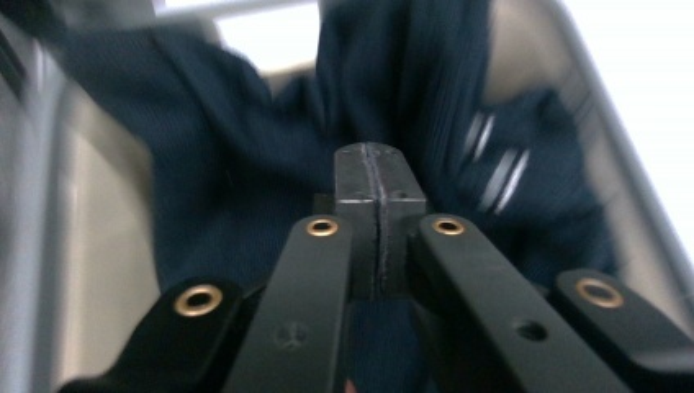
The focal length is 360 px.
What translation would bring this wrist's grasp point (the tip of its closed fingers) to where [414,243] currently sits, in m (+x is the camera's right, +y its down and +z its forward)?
(0.011, 0.015, -0.025)

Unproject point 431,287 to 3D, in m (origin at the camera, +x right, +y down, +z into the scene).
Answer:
(0.018, 0.019, 0.075)

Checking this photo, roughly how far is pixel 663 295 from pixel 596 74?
0.123 m

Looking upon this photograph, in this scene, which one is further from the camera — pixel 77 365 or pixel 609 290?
pixel 77 365

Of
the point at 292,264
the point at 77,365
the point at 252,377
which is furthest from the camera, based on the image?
the point at 77,365

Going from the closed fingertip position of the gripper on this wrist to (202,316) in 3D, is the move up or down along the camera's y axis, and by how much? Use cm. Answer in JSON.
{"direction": "down", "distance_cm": 2.5}

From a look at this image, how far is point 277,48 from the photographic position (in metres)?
0.210

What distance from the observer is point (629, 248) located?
177 millimetres

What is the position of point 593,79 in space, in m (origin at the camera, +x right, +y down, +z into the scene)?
(0.141, -0.067, 0.201)

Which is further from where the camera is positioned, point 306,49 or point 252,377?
point 306,49

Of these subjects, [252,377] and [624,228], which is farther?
[624,228]

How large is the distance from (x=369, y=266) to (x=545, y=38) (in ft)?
0.635

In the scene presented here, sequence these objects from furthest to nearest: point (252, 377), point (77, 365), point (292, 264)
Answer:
point (77, 365)
point (292, 264)
point (252, 377)

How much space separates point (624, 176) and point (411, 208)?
16.3cm

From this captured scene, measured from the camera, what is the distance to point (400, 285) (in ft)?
0.313

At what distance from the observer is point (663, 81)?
0.200 metres

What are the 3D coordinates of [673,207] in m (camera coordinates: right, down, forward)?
(0.169, 0.005, 0.183)

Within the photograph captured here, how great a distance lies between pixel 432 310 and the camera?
0.073m

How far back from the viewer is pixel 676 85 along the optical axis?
199 mm

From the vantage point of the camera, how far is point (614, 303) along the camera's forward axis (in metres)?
0.061

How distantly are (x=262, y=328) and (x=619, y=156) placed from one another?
213 mm

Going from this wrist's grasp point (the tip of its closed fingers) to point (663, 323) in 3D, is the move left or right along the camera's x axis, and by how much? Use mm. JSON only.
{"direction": "right", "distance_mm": 46}

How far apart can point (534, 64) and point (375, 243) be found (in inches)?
6.92

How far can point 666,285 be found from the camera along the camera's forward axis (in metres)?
0.172

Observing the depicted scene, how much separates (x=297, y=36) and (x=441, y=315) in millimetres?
192

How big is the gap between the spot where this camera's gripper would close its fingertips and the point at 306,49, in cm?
13.4

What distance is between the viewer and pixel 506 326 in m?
0.054
